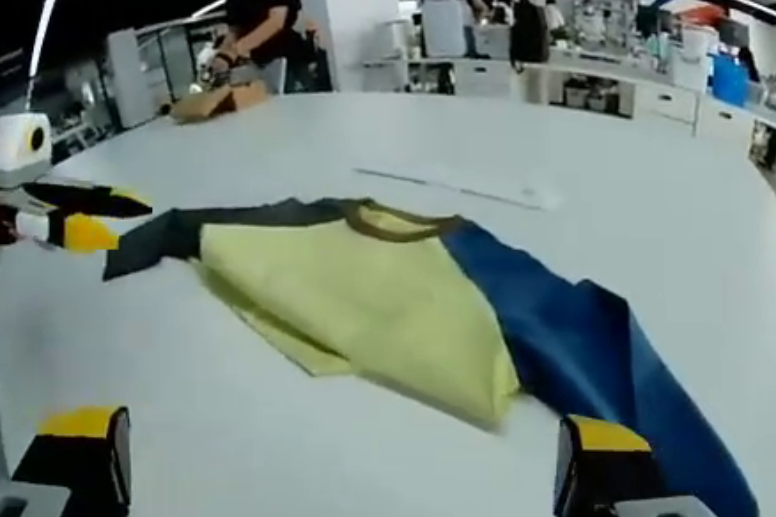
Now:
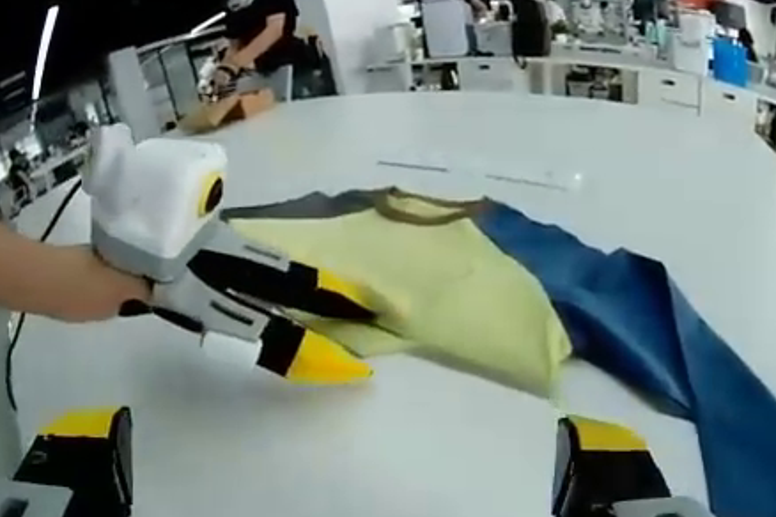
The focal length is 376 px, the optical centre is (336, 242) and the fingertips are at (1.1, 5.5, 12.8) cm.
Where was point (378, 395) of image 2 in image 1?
[329, 415]
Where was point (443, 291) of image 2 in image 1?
[402, 313]
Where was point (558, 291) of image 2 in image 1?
[513, 321]
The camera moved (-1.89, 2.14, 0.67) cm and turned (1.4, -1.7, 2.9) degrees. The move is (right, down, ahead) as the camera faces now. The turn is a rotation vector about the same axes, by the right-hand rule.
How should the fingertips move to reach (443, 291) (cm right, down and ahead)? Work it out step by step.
In image 1: (402, 313)
Lens distortion: small
Without the rotation = (402, 313) rotated by (-1.4, 1.7, -2.9) degrees = (418, 319)
Disparity in y = 319 - 291 = 28 px
Pixels from centre = 319 - 242 = 77 px
Depth = (focal length * move down - pixels from centre * move ahead) / disparity = (376 * 2.14 - 77 * 0.67) / 28 = (804.64 - 51.59) / 28 = 753.05 / 28 = 26.9 cm
Right of the camera: about 7.9 cm
Down from the camera: about 3.6 cm
From the fingertips = (right, down, depth) - fingertips = (7.9, 3.6, 26.9) - (1.1, 5.5, 12.8) = (6.8, -1.9, 14.1) cm
Between the fingers? no
